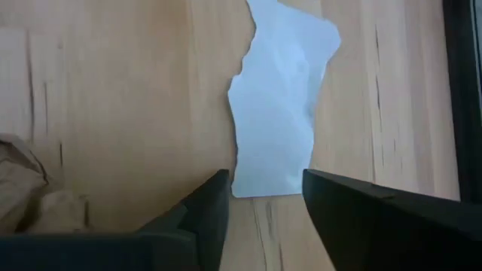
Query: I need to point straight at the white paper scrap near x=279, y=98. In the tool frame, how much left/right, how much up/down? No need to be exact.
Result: Shift 0.01 meters right and 0.03 meters up.
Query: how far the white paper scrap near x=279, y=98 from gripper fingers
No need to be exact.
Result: 0.04 meters away.
